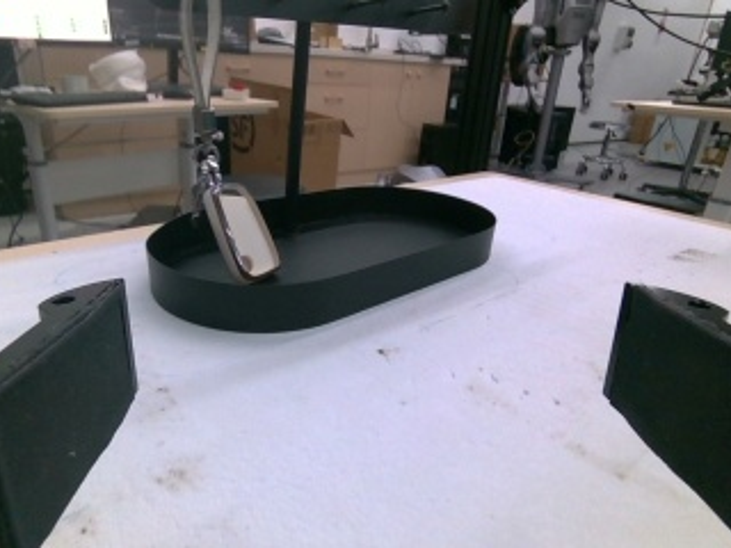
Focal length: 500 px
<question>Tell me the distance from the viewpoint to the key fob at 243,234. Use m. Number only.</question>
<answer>0.330</answer>
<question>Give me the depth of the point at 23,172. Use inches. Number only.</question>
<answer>90.6</answer>
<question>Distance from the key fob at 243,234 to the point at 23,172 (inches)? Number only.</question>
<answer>101.9</answer>
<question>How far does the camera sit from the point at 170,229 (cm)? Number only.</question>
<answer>34.6</answer>
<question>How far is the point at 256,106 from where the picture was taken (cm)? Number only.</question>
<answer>163.0</answer>
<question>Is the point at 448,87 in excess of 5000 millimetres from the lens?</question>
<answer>no</answer>
